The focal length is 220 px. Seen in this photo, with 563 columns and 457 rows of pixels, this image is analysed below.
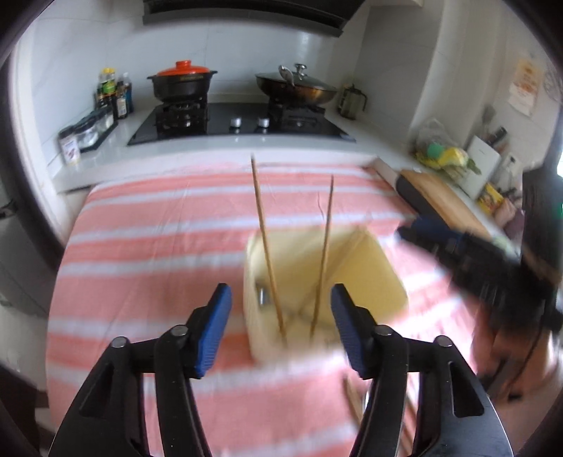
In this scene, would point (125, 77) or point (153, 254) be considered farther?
point (125, 77)

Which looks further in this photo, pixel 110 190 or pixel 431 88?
pixel 431 88

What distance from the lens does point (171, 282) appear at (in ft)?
0.97

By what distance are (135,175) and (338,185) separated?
0.54m

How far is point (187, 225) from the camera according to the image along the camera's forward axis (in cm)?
37.9

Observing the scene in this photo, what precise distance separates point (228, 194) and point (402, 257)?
40.1cm

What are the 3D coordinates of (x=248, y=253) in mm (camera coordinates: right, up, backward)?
(-30, -20, -210)

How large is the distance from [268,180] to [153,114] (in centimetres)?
59.4

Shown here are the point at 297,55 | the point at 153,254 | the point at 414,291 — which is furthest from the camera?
the point at 297,55

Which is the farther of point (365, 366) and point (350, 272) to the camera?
point (350, 272)

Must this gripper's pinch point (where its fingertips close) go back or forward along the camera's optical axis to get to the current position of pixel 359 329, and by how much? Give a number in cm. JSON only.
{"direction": "back", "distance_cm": 5.0}

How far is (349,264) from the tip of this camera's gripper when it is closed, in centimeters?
16.8

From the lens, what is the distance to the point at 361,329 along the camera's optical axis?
3.13 inches

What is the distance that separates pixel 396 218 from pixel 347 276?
325 millimetres

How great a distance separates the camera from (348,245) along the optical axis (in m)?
0.27

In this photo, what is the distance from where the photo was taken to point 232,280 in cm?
32.0

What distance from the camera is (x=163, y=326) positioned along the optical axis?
0.25 m

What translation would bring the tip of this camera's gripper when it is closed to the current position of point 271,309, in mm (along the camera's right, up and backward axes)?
(-12, -73, -160)

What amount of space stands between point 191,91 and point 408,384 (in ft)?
3.01

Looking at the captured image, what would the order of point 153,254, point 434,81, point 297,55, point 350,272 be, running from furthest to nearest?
point 297,55 → point 434,81 → point 153,254 → point 350,272

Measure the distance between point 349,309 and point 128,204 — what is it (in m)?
0.48

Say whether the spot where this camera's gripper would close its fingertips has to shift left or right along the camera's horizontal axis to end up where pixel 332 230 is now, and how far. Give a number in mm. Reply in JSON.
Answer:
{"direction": "right", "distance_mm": 64}

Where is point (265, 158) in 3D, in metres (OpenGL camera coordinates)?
(-0.038, 0.197, -0.556)

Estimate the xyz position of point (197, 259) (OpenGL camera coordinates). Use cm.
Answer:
(-13.2, -4.4, -33.2)

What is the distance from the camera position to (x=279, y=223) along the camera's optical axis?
0.42m

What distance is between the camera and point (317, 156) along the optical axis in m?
0.60

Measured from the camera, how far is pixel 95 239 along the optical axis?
0.31 m
